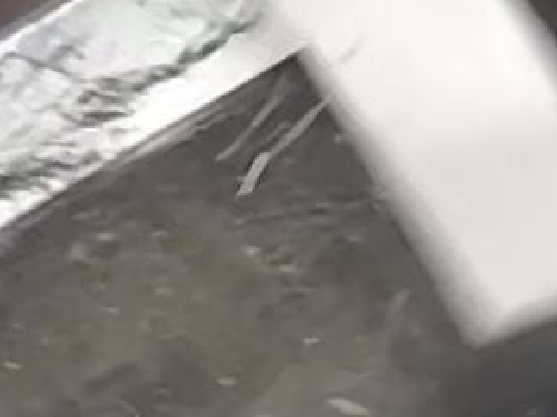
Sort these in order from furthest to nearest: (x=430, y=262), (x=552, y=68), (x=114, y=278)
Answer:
1. (x=114, y=278)
2. (x=430, y=262)
3. (x=552, y=68)

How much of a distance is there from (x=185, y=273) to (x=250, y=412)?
0.279ft

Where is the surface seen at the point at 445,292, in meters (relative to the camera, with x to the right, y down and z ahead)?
(0.076, 0.038, 0.527)

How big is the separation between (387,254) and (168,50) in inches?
6.85

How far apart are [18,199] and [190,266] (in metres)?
0.110

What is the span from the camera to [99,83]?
65.3 centimetres

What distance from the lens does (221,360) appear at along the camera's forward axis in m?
0.634

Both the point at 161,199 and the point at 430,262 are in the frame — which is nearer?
the point at 430,262

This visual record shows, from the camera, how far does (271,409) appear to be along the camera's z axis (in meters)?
0.635

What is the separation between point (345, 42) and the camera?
50.3 centimetres

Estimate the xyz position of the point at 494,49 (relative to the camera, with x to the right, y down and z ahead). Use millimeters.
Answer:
(92, -68, 480)

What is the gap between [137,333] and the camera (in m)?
0.631

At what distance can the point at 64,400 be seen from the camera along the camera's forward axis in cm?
62.6

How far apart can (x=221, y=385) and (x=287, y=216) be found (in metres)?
0.101

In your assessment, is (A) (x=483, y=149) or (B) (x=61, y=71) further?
(B) (x=61, y=71)

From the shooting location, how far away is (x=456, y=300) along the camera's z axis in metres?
0.526

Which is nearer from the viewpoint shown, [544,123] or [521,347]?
[544,123]

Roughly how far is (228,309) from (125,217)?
3.07 inches

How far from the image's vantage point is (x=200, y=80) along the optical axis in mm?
651

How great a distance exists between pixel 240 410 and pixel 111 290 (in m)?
0.098

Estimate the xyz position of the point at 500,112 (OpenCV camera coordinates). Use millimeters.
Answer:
(96, -42, 490)

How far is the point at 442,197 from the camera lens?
51.1cm

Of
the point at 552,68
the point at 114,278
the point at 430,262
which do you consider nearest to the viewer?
the point at 552,68
